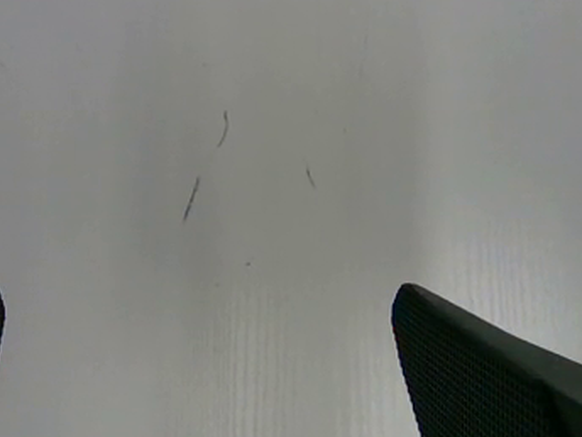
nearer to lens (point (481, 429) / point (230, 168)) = point (481, 429)
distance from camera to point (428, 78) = 341mm
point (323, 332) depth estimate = 343mm
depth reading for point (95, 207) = 367mm
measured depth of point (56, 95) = 374mm
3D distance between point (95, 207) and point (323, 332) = 144mm
